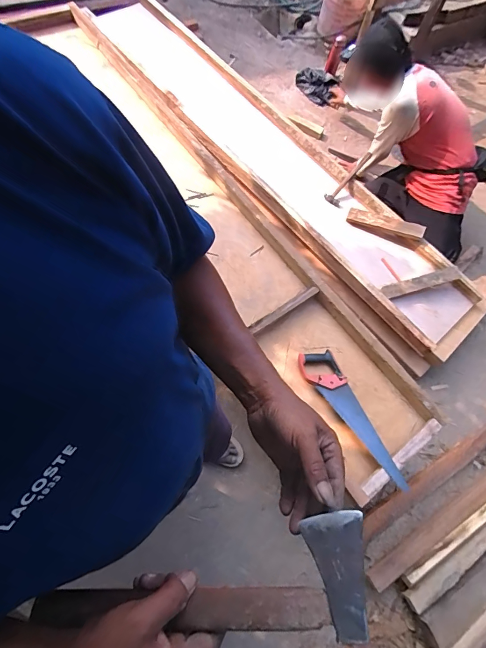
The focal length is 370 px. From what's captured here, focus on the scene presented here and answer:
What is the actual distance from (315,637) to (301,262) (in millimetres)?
1223

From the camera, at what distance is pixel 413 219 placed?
1665 mm

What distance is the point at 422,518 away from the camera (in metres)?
1.313

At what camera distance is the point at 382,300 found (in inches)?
57.76

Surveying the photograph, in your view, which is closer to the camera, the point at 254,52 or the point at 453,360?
the point at 453,360

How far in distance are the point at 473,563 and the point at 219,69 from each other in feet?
7.945

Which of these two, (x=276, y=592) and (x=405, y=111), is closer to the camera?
(x=276, y=592)

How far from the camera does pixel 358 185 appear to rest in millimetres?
1678

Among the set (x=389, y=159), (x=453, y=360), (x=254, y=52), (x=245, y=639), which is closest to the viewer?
(x=245, y=639)

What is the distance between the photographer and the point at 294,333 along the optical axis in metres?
1.272

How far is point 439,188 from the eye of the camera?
1591mm

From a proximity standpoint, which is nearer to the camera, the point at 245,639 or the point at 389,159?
the point at 245,639

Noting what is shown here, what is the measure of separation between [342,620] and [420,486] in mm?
1263

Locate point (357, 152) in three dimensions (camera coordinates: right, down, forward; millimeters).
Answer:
(638, -959, 2047)

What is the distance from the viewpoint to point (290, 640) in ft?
3.810

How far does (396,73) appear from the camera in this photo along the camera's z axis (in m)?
1.698

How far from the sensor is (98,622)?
12.70 inches

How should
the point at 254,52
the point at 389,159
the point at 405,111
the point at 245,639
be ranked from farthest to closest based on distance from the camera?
the point at 254,52, the point at 389,159, the point at 405,111, the point at 245,639

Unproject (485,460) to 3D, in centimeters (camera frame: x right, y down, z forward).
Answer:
(94.8, 53.4, 143.2)

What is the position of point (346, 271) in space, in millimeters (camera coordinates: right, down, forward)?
(430, -215, 1515)

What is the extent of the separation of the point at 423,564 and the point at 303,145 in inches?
70.60

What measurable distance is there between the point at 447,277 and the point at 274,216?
77.0 cm

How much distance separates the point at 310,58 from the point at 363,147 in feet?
2.689
